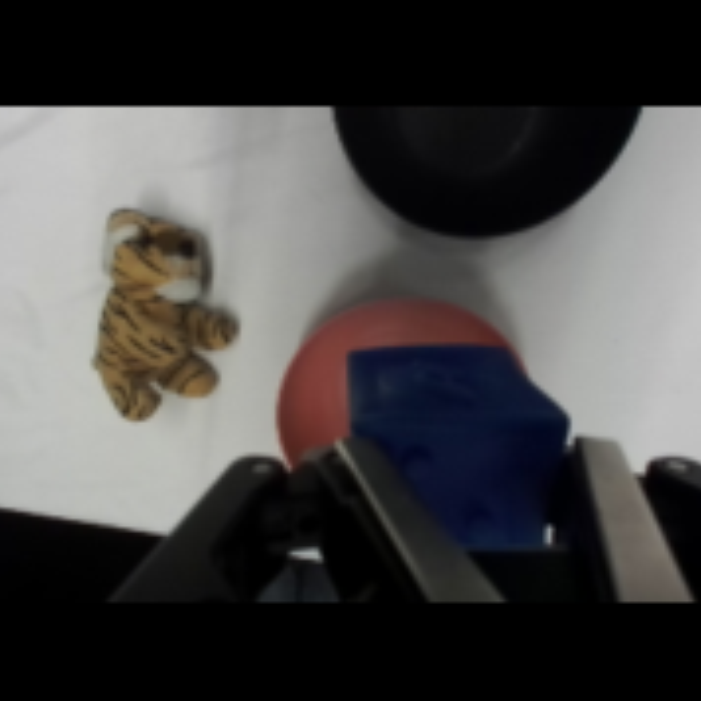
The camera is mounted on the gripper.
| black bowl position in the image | (486, 159) |
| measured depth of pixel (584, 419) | 39 centimeters |
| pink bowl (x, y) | (328, 376) |
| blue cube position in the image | (450, 443) |
